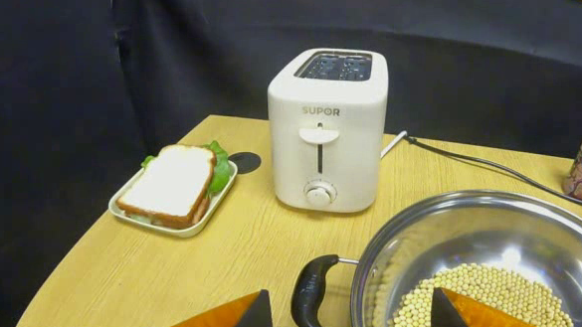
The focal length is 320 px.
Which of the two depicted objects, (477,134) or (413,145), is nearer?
(413,145)

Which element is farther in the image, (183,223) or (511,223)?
(183,223)

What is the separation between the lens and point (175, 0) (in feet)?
1.816

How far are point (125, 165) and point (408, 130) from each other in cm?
64.2

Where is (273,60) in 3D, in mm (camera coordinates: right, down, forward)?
(-42, -230, 600)

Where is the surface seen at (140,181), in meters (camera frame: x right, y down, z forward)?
(-0.191, 0.024, 0.369)

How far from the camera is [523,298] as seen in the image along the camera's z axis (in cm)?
21.9

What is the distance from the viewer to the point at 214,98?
2.195 ft

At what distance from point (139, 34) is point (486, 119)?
785 millimetres

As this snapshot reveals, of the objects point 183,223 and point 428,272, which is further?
point 183,223

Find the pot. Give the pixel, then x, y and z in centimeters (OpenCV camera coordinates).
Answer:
(522, 239), at (22.6, 8.8, 24.6)

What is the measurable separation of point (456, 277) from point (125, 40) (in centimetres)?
76.9

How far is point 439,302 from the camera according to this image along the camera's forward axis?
126 mm

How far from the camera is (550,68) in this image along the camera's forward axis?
0.459 meters

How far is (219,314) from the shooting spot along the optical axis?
0.400 ft

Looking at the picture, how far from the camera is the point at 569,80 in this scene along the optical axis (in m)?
0.453

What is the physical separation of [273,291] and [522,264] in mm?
251

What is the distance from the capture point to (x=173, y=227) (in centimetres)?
33.2
